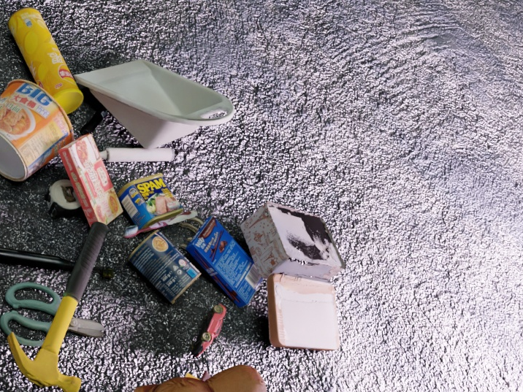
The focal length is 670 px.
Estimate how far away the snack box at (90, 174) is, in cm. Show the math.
Edge pixels: (74, 140), (108, 224)
Physical size ≈ 15.8 cm
Size in the image = √((108 − 74)² + (224 − 140)²) = 91 px
Distance from the camera = focal length × physical size ÷ size in the image = 670 × 15.8 ÷ 91 = 116.3 cm
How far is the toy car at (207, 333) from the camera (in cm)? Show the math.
Edge pixels: (221, 303), (196, 357)
Physical size ≈ 10.2 cm
Size in the image = √((221 − 196)² + (357 − 303)²) = 60 px
Distance from the camera = focal length × physical size ÷ size in the image = 670 × 10.2 ÷ 60 = 113.9 cm
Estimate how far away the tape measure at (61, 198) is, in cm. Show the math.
Edge pixels: (59, 180), (68, 216)
Physical size ≈ 6.6 cm
Size in the image = √((68 − 59)² + (216 − 180)²) = 37 px
Distance from the camera = focal length × physical size ÷ size in the image = 670 × 6.6 ÷ 37 = 119.5 cm
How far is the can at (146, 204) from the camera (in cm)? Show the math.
Edge pixels: (124, 211), (170, 189)
Physical size ≈ 9.3 cm
Size in the image = √((170 − 124)² + (211 − 189)²) = 51 px
Distance from the camera = focal length × physical size ÷ size in the image = 670 × 9.3 ÷ 51 = 122.2 cm
